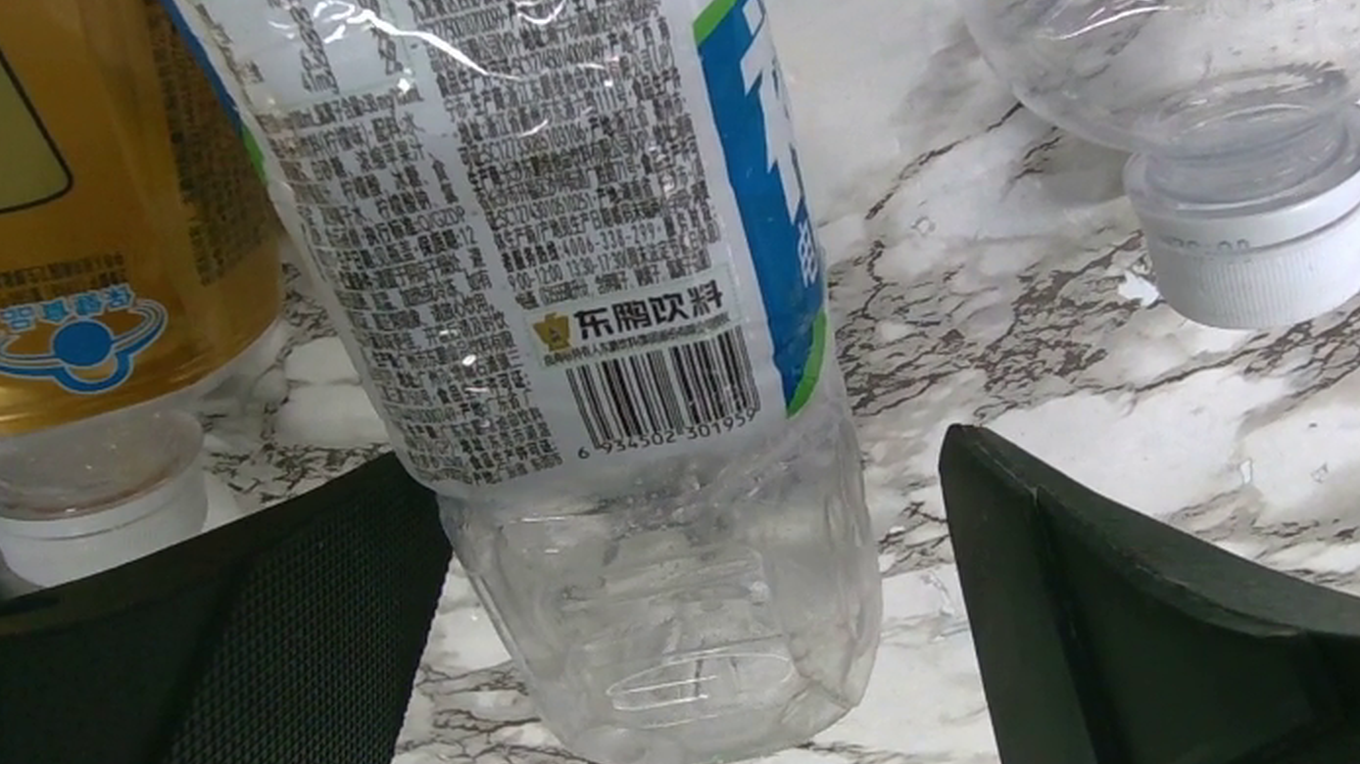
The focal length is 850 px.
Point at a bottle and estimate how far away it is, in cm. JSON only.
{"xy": [475, 22], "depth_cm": 8.0}
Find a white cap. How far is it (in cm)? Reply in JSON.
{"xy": [1259, 267], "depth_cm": 11.8}
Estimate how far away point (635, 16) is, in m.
0.08
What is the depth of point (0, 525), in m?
0.13
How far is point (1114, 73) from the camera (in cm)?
14.8
